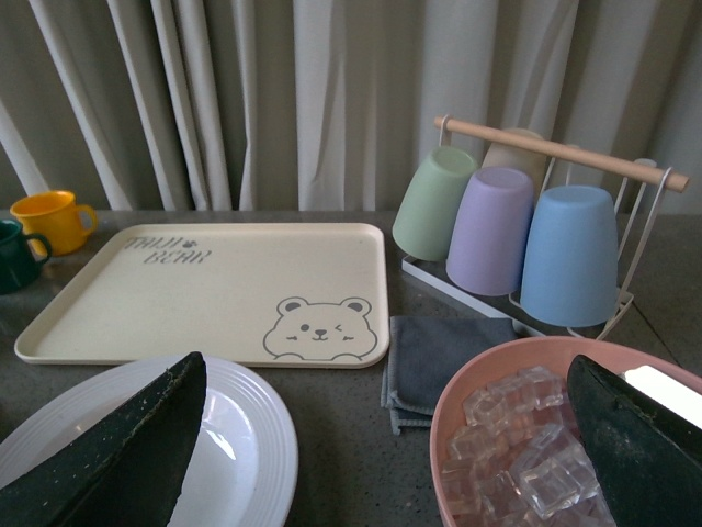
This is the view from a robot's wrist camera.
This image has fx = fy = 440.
Measured along the approach axis, the fingertips are short of the grey cloth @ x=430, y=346 by 24 centimetres.
Getting the TCP in line with the plate @ x=239, y=482 takes 9 centimetres to the left and 22 centimetres down.
The horizontal offset in the image from the tool tip to the grey cloth is 7 centimetres to the right.
The remaining forward travel before the fingers are even with the plate @ x=239, y=482 is 12 centimetres.
